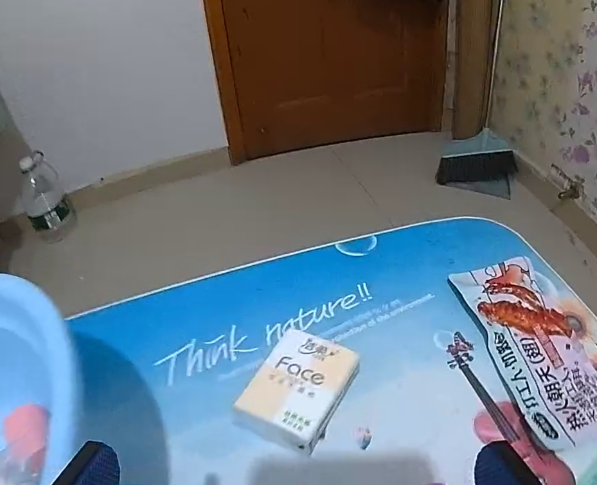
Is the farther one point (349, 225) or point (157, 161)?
point (157, 161)

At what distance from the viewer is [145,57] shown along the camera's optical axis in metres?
1.277

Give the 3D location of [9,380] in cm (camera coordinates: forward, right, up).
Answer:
(21.0, -18.1, -7.7)

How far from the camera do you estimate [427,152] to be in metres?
1.609

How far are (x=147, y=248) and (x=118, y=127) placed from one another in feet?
1.587

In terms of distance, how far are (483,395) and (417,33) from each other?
1574mm

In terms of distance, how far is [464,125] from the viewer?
5.218 feet

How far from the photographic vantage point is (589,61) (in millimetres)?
961

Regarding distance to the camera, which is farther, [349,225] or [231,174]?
[231,174]

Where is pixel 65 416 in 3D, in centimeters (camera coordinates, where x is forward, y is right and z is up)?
(12.5, -8.3, -5.8)

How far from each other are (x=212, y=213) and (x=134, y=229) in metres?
0.271

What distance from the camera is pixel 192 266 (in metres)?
1.183

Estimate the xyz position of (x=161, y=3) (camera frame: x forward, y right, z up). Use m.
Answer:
(1.183, -0.430, 0.796)

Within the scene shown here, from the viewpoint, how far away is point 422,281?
0.302 metres

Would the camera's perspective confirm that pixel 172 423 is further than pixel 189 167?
No

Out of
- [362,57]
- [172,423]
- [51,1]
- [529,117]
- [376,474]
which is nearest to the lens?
[376,474]

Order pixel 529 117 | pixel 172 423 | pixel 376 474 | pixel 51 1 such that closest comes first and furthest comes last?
pixel 376 474 < pixel 172 423 < pixel 51 1 < pixel 529 117

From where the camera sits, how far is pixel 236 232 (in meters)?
1.287

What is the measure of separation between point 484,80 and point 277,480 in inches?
61.05

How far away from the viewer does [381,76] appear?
1.544 metres

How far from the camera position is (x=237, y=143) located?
1.557 m

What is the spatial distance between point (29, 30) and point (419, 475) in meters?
1.535

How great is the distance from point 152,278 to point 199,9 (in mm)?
887
